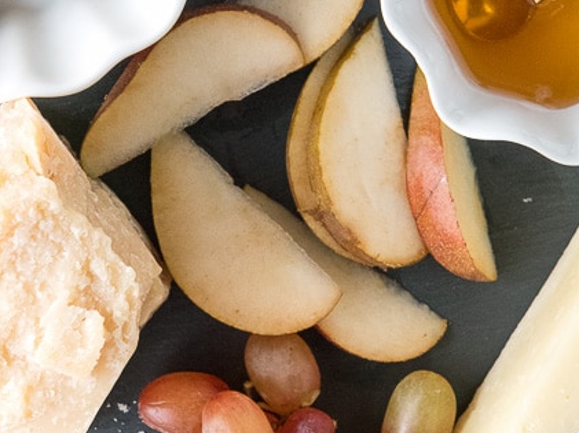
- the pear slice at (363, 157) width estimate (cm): 2.5
